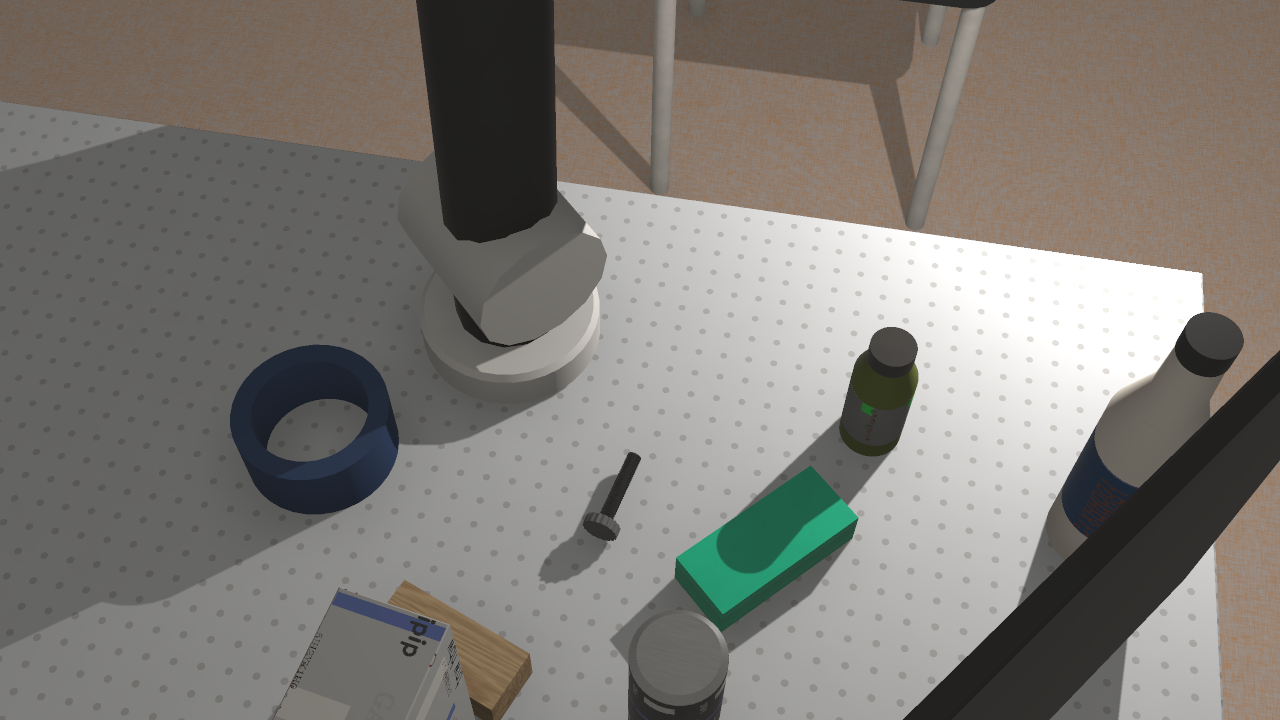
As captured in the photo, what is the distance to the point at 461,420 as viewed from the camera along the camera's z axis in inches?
38.41

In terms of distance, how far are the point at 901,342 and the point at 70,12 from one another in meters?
1.869

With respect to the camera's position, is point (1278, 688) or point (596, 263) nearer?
point (596, 263)

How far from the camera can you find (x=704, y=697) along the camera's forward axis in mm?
735

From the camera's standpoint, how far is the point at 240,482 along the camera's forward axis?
94.8cm

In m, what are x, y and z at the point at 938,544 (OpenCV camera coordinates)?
(0.195, 0.121, 0.928)

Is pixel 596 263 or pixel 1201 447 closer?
pixel 1201 447

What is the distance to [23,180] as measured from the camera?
1088mm

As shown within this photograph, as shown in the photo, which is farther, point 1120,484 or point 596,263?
point 596,263

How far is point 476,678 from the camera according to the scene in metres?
0.843

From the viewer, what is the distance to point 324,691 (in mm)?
685

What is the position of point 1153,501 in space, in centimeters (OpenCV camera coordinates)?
(13.5, 3.7, 37.4)

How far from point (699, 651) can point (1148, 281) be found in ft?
1.649

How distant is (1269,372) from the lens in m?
0.396

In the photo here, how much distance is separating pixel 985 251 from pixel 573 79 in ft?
4.204

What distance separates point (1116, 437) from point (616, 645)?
1.070ft

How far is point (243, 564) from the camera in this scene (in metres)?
0.916

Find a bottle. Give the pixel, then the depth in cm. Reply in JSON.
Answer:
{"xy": [880, 393], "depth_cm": 90.0}
